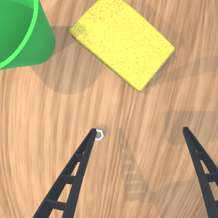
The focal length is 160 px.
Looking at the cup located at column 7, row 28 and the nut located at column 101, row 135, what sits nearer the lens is the cup.
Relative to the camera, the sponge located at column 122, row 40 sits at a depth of 144 millimeters.
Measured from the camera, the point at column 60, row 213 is 207 millimeters away.
